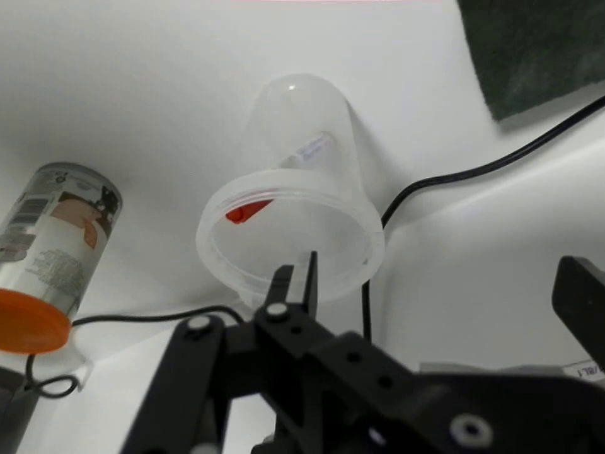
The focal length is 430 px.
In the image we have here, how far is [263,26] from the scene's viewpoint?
0.281 meters

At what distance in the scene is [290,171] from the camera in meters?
0.202

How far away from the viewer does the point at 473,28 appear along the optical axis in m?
0.266

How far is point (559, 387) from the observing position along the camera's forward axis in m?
0.080

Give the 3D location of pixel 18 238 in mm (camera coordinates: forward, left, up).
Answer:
(325, 202, -8)

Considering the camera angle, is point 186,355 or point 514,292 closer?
point 186,355

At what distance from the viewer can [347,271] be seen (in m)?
0.260

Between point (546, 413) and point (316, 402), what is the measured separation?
0.151ft

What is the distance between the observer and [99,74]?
315mm

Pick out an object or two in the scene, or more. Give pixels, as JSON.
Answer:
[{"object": "marker", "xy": [247, 210]}, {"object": "clear plastic cup", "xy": [300, 103]}]

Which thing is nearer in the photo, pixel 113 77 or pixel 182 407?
pixel 182 407

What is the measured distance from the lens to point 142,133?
351 mm

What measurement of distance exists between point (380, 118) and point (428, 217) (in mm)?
123

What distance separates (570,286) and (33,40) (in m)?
0.343

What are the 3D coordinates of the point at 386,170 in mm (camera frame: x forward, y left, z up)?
(366, -73, 49)

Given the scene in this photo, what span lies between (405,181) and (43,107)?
0.290 metres

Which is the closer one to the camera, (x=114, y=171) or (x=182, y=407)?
(x=182, y=407)

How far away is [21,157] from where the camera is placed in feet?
1.237
